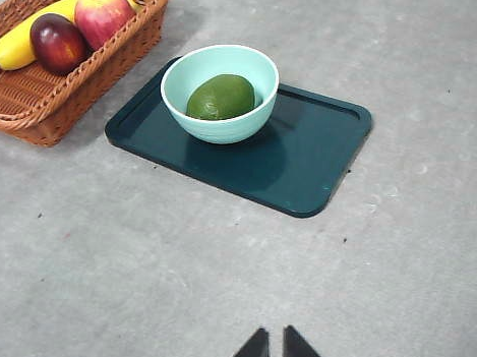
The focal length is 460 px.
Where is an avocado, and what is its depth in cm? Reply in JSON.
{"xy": [222, 97], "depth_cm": 45.4}
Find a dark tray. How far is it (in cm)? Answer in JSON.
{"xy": [296, 154], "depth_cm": 48.2}
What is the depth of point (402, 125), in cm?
50.2
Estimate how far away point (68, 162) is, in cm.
49.7
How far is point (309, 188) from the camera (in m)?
0.453
